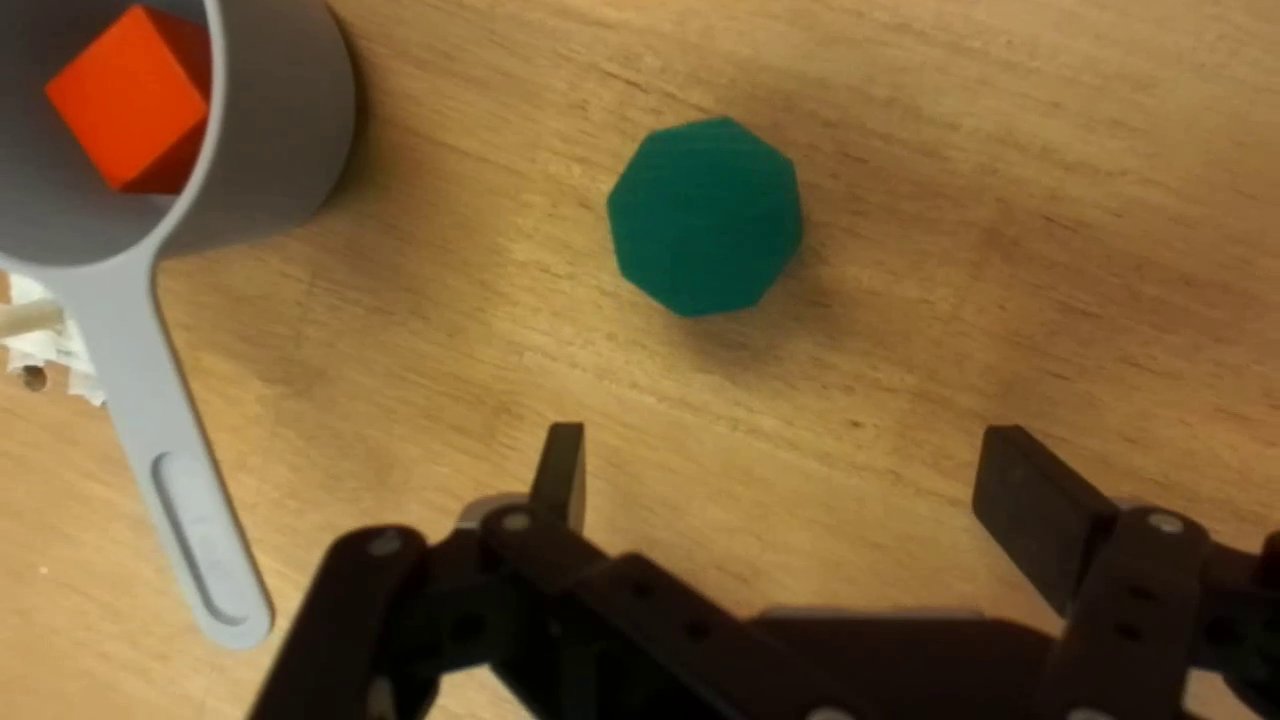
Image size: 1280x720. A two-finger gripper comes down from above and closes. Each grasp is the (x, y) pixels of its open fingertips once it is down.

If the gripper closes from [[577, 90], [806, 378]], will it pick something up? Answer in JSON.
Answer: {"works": true}

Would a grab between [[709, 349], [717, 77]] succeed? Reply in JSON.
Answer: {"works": true}

